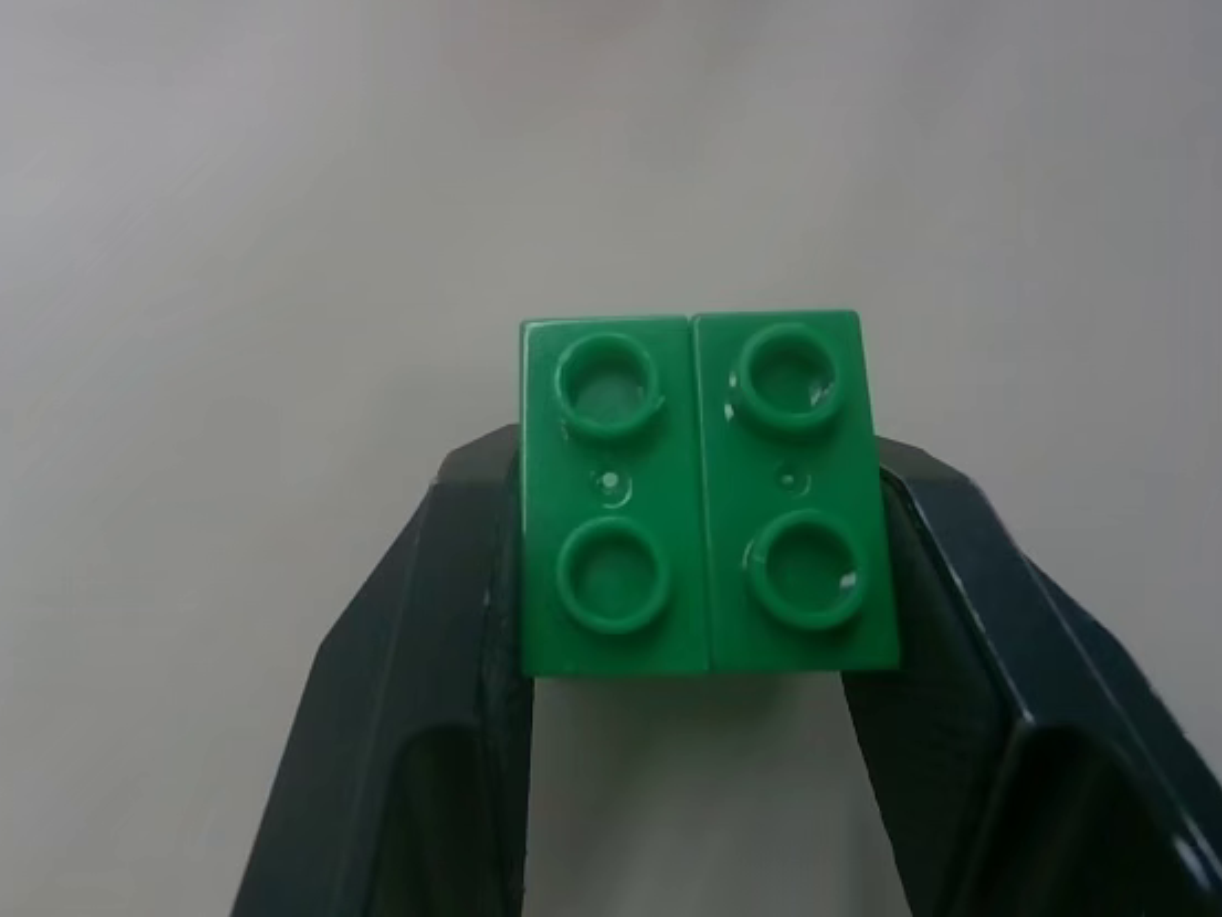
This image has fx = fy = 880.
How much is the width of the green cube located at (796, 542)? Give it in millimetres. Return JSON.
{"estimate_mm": 16}
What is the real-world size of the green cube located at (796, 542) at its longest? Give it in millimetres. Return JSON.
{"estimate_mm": 31}
